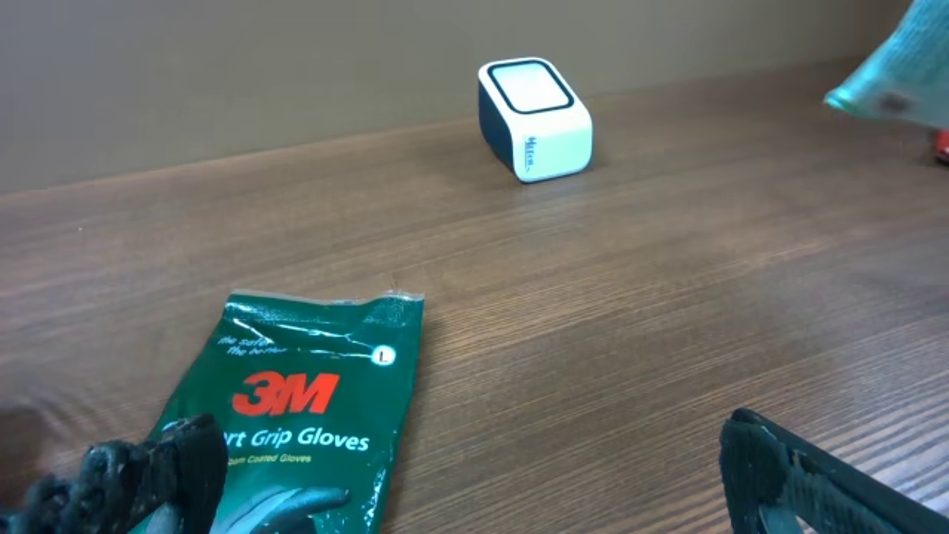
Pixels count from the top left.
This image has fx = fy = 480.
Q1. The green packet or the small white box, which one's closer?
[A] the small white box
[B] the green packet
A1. B

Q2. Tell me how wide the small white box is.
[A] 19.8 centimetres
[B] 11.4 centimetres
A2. B

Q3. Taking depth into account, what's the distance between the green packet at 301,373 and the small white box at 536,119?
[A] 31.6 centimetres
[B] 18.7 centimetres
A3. A

